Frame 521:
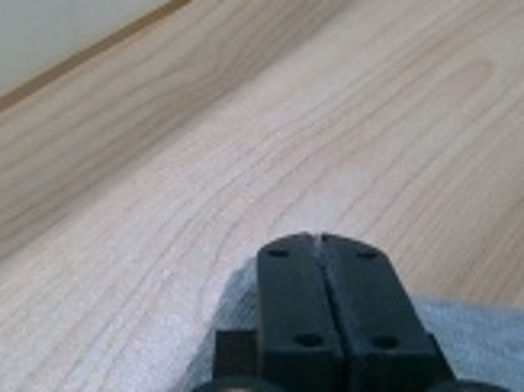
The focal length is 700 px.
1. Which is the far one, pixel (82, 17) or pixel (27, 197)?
pixel (82, 17)
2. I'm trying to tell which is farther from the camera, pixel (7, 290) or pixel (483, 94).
pixel (483, 94)
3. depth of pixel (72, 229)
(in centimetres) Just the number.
15.5
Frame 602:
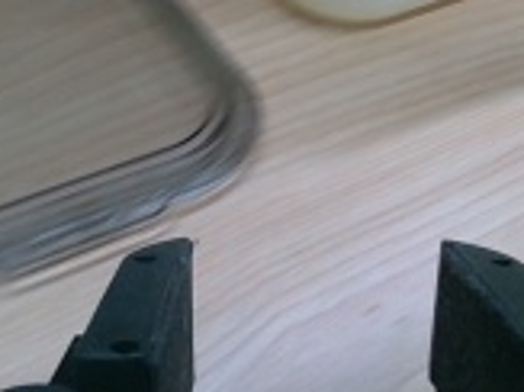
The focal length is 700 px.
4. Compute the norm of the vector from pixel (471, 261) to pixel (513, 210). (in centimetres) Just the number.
8.2
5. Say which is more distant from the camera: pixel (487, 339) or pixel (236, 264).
pixel (236, 264)
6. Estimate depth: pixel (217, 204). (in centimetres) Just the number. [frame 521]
16.4
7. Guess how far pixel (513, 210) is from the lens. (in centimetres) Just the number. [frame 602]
16.9
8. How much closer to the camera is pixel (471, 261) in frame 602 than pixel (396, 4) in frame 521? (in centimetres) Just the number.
13.9
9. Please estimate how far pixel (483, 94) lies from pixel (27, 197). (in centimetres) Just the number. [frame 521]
12.6
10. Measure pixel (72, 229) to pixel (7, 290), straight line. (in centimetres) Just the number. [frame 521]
2.0
